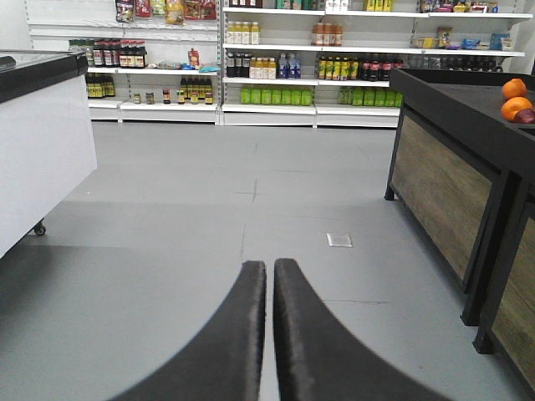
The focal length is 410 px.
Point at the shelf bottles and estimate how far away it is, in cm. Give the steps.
Location: (267, 68)
Edge pixels: (250, 68), (276, 68)
Span in pixels = 276 - 250 = 26 px
True span ≈ 24.2 cm
Depth = focal length × true span / span in pixels = 410 × 24.2 / 26 = 381.6 cm
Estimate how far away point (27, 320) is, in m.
1.487
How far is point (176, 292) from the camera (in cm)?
164.5
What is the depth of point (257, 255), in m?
1.908
